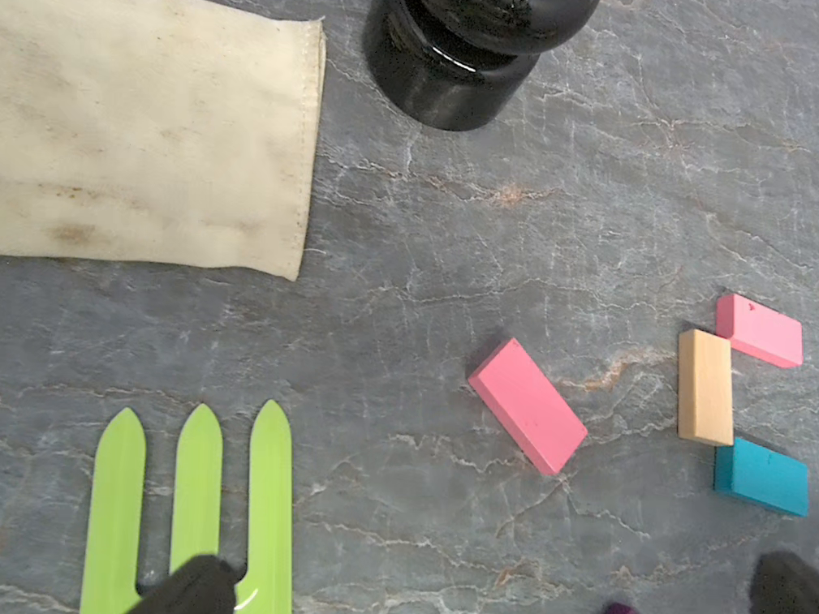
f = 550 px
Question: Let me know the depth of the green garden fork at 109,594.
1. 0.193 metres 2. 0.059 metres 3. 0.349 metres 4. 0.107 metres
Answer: 1. 0.193 metres

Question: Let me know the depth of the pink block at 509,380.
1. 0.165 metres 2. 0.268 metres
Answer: 2. 0.268 metres

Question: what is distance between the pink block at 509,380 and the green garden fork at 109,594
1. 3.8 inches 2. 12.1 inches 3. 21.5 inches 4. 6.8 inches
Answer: 4. 6.8 inches

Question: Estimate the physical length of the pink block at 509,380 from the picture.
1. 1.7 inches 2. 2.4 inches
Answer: 2. 2.4 inches

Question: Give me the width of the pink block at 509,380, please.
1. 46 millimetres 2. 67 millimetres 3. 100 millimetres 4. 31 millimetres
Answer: 4. 31 millimetres

